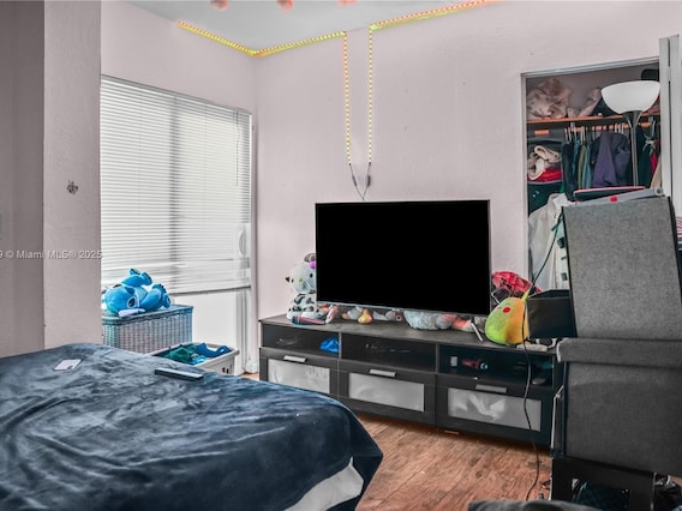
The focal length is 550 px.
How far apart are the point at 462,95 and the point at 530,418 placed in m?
2.01

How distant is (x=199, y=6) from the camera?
347 centimetres

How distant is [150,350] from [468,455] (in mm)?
1878

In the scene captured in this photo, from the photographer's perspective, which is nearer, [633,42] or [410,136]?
[633,42]

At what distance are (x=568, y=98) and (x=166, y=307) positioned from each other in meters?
2.88

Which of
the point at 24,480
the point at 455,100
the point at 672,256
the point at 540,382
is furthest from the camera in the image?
the point at 455,100

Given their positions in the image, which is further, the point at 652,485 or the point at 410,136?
the point at 410,136

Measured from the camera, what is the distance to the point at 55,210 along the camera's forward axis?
2.29 meters

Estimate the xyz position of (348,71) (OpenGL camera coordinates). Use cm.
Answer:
(6, 133, -394)

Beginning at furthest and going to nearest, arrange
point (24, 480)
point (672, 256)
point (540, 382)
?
point (540, 382)
point (672, 256)
point (24, 480)

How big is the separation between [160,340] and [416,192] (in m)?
1.90

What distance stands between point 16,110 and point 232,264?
210 centimetres

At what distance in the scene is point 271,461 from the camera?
51.8 inches

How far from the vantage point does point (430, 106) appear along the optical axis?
11.9 feet

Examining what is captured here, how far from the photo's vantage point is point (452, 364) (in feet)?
10.3

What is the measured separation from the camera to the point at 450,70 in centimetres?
356

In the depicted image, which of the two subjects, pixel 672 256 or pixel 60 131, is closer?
pixel 672 256

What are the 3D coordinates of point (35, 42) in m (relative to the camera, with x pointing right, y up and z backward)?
(-1.27, 0.88, -2.24)

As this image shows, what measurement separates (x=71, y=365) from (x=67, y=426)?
618mm

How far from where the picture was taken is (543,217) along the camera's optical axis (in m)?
3.49

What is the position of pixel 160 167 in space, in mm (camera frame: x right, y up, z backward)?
(-1216, 593, -3647)

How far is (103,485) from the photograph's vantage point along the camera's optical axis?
106cm

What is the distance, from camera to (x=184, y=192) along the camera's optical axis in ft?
12.5
